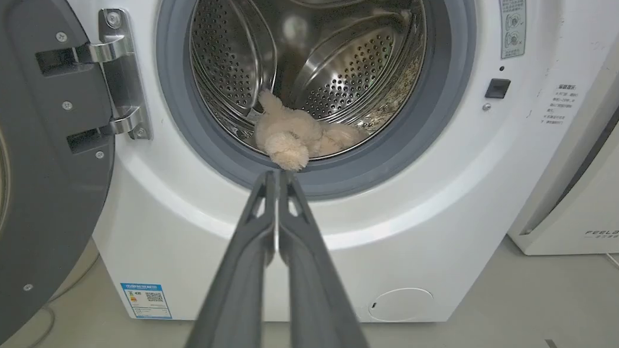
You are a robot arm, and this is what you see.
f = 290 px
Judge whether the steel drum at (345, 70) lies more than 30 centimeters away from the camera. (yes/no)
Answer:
yes
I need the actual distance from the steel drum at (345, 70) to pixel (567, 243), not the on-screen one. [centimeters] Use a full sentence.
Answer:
The 3D distance between the steel drum at (345, 70) and pixel (567, 243) comes to 69.7 centimeters.
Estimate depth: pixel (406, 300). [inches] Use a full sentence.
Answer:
Pixel (406, 300) has a depth from the camera of 20.9 inches.
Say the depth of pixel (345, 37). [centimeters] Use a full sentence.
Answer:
Along the camera's viewing axis, pixel (345, 37) is 64.3 centimeters out.
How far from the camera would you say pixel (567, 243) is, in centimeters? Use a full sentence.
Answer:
The distance from the camera to pixel (567, 243) is 75.4 centimeters.
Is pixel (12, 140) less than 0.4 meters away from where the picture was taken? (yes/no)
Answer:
yes
